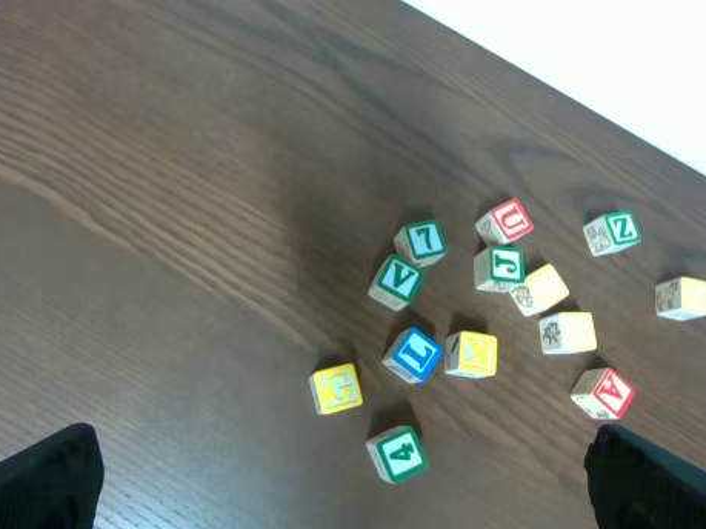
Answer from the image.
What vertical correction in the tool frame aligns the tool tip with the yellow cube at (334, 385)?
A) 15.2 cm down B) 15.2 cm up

A

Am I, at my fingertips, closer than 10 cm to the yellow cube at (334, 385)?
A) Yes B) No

B

